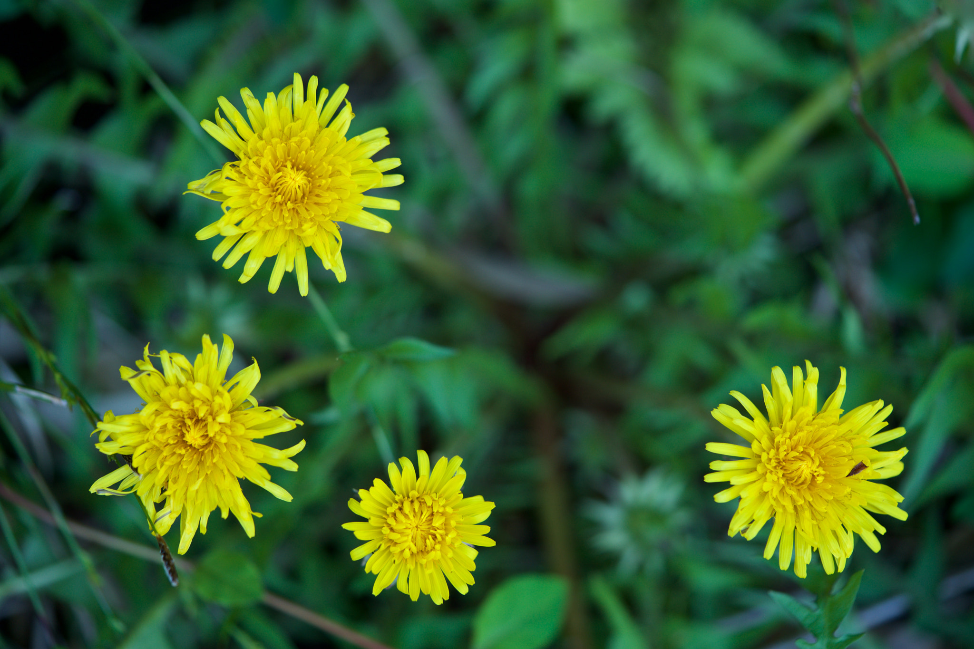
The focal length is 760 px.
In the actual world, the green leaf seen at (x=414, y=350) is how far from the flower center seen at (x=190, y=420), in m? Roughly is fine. 0.04
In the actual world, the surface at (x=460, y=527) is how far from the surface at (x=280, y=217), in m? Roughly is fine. 0.07
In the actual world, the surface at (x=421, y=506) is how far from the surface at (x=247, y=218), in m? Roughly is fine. 0.06
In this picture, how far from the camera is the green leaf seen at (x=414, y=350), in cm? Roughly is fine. 14
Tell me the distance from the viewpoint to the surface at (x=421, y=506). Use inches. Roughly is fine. 6
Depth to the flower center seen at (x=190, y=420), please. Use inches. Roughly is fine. 6
